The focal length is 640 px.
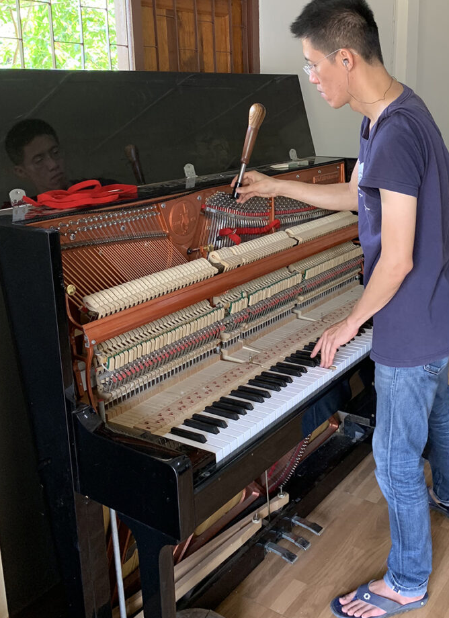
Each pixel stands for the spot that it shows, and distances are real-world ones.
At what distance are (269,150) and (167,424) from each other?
1422mm

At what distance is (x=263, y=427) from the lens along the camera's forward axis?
5.62ft

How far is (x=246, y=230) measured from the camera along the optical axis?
2.18m

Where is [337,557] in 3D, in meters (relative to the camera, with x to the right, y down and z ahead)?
(0.43, 0.96, 2.45)

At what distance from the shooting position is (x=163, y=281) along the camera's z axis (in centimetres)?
173

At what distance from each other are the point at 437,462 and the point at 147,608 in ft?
4.50

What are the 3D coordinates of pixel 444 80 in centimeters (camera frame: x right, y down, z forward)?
(189, -197, 551)

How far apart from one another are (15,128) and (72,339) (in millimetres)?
622

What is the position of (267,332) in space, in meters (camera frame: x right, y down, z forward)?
(0.15, 0.08, 2.23)

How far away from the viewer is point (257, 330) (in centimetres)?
217

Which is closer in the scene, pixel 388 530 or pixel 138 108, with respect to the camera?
pixel 138 108

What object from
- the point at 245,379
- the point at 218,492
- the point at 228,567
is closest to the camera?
the point at 218,492

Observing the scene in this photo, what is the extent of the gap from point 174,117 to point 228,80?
0.41 metres

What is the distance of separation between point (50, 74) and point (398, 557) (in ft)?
6.13

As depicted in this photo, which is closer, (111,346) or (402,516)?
(111,346)

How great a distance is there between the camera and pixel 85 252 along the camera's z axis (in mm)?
1666

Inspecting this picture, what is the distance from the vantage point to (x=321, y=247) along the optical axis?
2358mm

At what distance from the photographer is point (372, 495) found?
2.85 meters

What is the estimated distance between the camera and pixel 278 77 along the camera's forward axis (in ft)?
9.15

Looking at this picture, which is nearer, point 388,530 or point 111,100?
point 111,100

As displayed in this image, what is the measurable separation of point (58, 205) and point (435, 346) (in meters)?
1.14

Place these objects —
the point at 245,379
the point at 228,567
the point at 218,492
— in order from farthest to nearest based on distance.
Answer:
1. the point at 228,567
2. the point at 245,379
3. the point at 218,492

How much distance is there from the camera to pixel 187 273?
1806 millimetres
